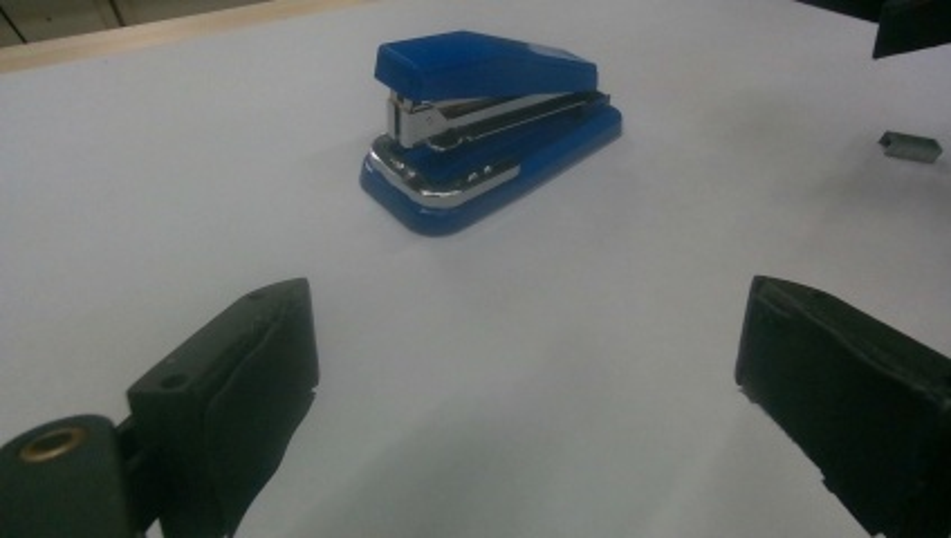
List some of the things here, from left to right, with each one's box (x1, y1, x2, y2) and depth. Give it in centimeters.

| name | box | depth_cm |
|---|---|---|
| blue stapler | [361, 31, 621, 235] | 20.0 |
| small gray metal piece | [879, 132, 942, 164] | 25.5 |

